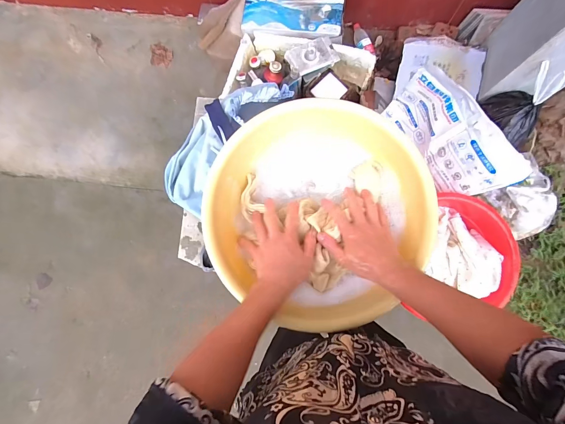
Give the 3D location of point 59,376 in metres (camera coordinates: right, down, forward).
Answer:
(-1.000, 0.741, 1.329)

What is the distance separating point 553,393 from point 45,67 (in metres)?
2.373

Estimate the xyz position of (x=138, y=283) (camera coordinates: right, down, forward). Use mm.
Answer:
(-670, 335, 1378)

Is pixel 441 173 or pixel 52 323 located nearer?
pixel 441 173

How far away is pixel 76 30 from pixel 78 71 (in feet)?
0.940

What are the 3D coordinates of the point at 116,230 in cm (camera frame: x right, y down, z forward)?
(-80.7, 9.0, 143.5)

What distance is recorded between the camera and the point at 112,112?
1.593 m

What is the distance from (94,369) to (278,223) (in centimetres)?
132.6

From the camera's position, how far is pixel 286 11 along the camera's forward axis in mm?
1303

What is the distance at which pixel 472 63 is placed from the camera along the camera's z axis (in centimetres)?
148.6

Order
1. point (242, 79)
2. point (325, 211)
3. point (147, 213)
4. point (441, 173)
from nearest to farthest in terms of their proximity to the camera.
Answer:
point (325, 211), point (441, 173), point (242, 79), point (147, 213)

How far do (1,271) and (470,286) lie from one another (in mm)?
1912

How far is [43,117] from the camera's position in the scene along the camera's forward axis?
160.7cm

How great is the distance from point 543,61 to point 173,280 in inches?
68.57

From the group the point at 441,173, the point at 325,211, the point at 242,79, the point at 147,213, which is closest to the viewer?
the point at 325,211

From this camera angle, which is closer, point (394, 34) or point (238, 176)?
point (238, 176)

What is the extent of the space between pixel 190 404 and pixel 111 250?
131.0 centimetres

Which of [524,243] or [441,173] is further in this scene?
[524,243]

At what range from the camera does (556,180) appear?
1.423m

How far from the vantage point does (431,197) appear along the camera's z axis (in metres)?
0.485

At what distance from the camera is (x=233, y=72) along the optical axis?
4.275 feet

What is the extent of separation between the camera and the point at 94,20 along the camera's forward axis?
1.755m

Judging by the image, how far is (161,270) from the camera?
138.8 cm
